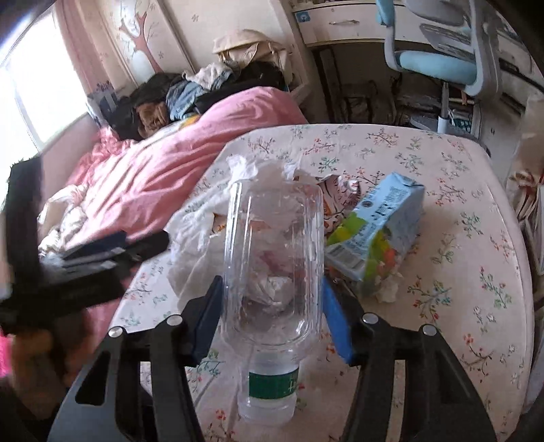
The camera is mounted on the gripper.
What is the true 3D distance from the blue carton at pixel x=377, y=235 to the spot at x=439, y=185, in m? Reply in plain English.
The straight-line distance between the blue carton at pixel x=377, y=235 and the spot at x=439, y=185 is 0.15 m.
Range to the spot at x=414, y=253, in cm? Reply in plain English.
From the viewpoint of this photo, the spot at x=414, y=253 is 17 cm away.
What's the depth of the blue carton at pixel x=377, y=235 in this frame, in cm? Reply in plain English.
The depth of the blue carton at pixel x=377, y=235 is 14 cm.
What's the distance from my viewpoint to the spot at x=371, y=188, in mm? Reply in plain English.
The z-distance from the camera to the spot at x=371, y=188 is 233 mm.
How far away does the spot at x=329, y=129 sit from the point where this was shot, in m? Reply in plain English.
The depth of the spot at x=329, y=129 is 0.34 m.
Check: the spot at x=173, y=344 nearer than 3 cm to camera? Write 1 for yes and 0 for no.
0
